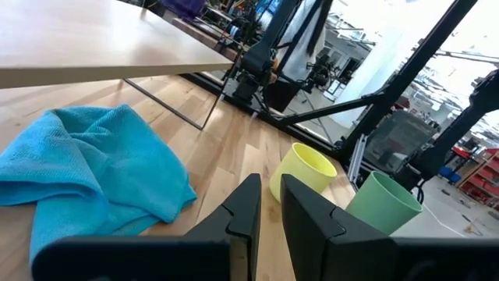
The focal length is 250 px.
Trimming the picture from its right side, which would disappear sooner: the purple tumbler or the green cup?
The green cup.
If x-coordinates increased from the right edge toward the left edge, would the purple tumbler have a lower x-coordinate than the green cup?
No.
